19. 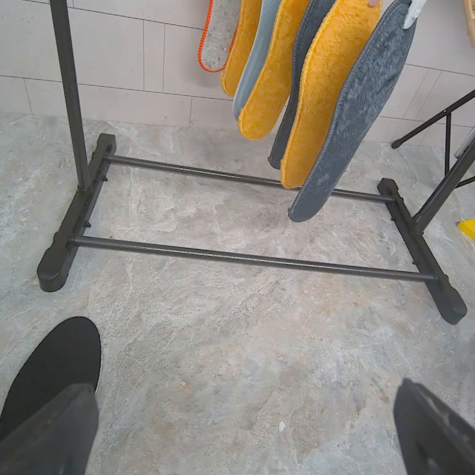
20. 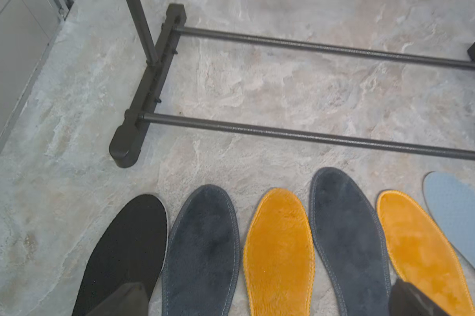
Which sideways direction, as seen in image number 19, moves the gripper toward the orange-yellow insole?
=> right
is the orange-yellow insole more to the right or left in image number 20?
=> right
